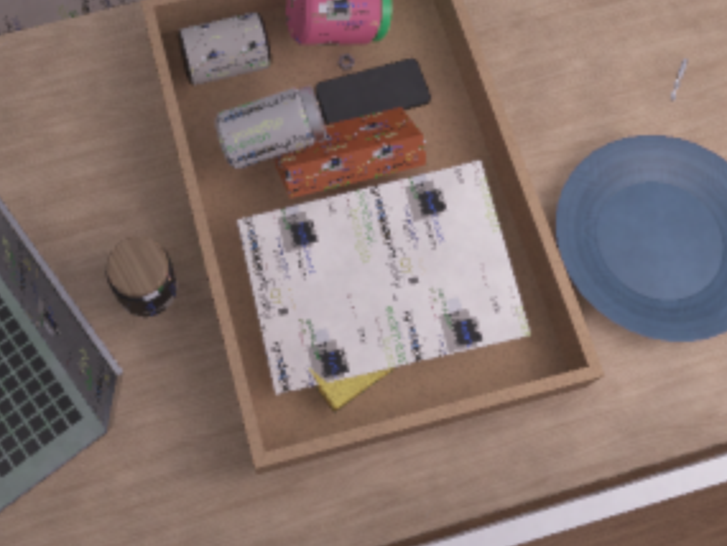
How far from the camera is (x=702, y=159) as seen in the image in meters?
1.345

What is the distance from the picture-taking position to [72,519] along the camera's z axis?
117.6 centimetres

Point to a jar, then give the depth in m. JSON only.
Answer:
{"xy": [337, 8], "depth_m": 1.274}

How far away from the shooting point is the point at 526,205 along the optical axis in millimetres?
1255

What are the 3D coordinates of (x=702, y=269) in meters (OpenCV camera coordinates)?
(0.412, -0.007, 1.320)

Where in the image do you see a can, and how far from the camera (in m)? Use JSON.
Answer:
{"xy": [225, 49], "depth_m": 1.277}

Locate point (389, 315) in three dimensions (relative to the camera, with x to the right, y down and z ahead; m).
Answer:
(0.028, 0.047, 1.218)

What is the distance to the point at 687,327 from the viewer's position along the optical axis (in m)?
1.283

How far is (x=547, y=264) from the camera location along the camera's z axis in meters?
1.242

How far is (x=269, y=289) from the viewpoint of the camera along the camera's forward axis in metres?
1.226

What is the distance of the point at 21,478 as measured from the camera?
1.172 m

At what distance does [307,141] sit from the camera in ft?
4.035
